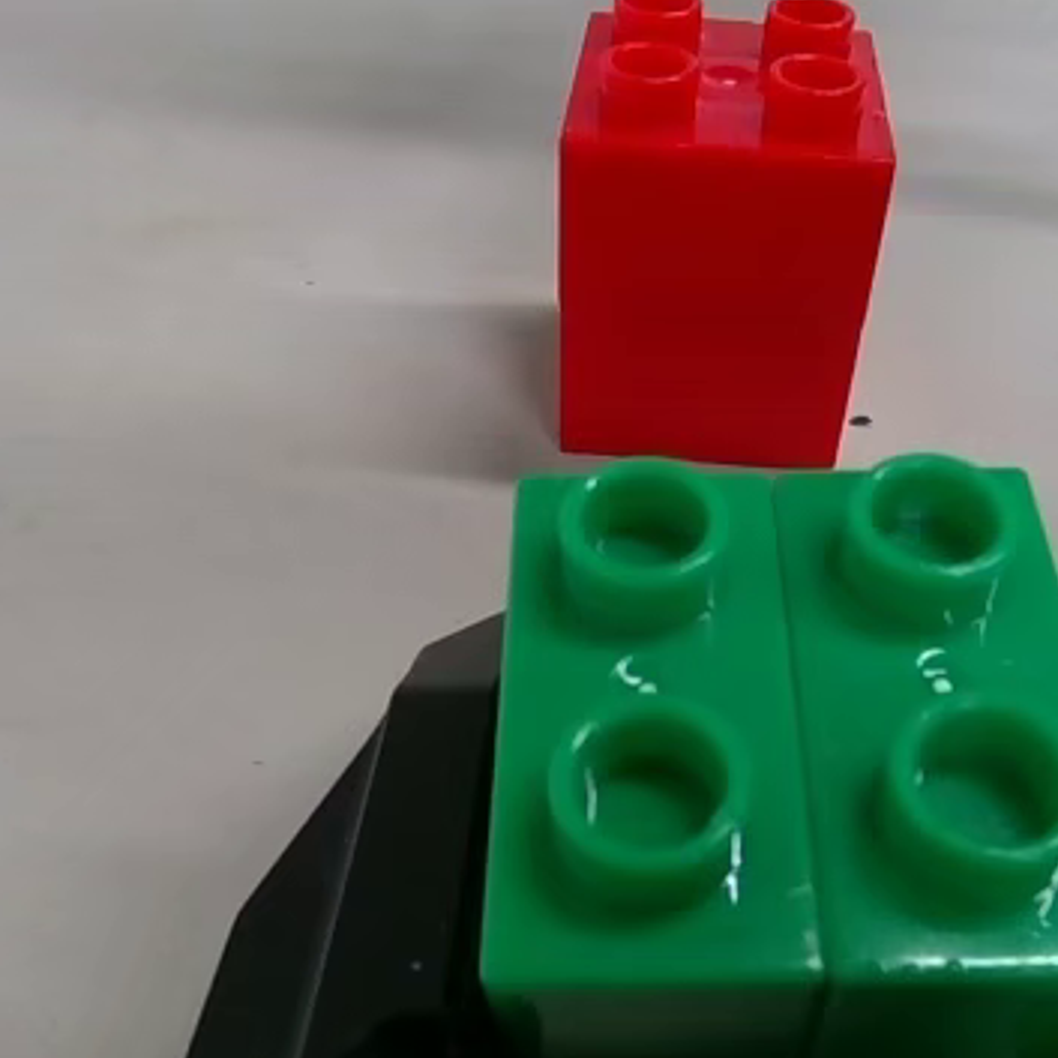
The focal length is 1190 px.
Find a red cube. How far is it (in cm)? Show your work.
Pixel: (729, 157)
Opposite edges: (562, 216), (879, 236)
Size in pixels = √((879 − 562)² + (236 − 216)²) = 318 px
Physical size ≈ 2.9 cm
Distance = focal length × physical size / size in pixels = 1190 × 2.9 / 318 = 10.9 cm
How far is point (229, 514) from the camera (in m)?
0.120
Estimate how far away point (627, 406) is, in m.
0.126
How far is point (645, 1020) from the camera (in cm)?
6.0
